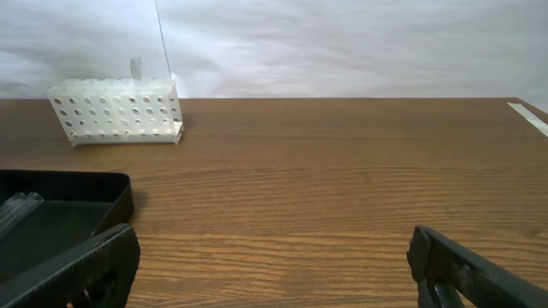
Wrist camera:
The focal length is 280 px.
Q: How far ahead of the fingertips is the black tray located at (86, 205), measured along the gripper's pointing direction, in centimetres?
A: 16.9 centimetres
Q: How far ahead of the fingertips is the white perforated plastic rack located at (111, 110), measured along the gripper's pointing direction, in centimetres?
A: 31.7 centimetres
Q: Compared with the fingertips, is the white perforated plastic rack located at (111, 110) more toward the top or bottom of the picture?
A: Top
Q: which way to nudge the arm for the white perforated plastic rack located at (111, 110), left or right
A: Left
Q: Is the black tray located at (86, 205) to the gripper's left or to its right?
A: Left
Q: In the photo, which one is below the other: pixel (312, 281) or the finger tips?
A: Pixel (312, 281)
